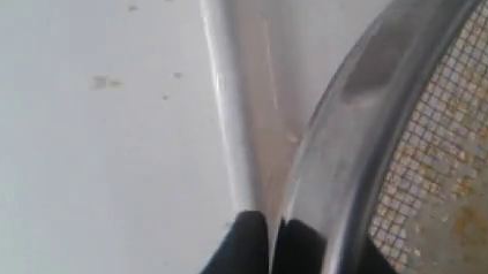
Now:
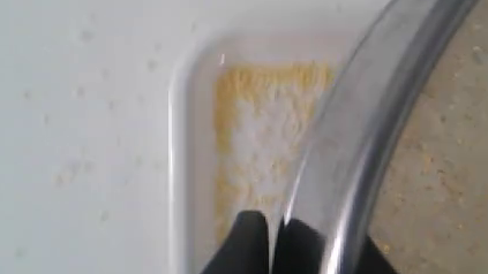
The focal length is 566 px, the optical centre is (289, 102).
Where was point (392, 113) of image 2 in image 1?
moved
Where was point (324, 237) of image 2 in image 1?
moved
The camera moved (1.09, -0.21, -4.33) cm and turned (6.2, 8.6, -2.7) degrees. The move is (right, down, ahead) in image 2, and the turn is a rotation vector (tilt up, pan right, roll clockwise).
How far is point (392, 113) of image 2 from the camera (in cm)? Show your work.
Same point in image 1: it moved, so can't triangulate
Depth ≈ 8.8 cm
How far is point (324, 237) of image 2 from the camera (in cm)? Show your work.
Same point in image 1: it moved, so can't triangulate
Depth ≈ 9.0 cm
